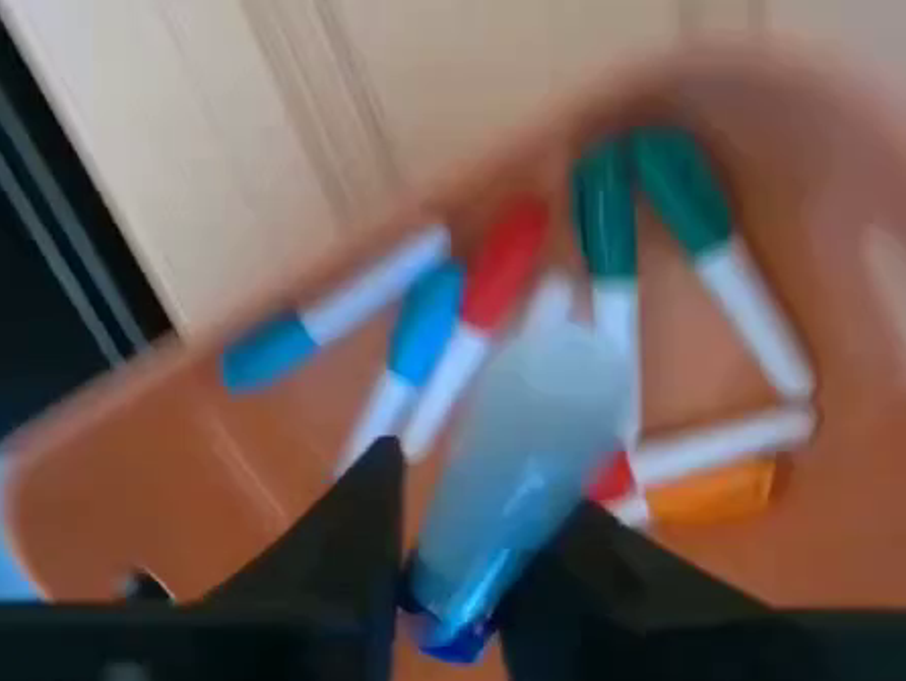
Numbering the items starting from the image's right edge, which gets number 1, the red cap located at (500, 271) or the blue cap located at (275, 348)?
the red cap

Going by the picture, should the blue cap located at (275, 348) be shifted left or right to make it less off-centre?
right

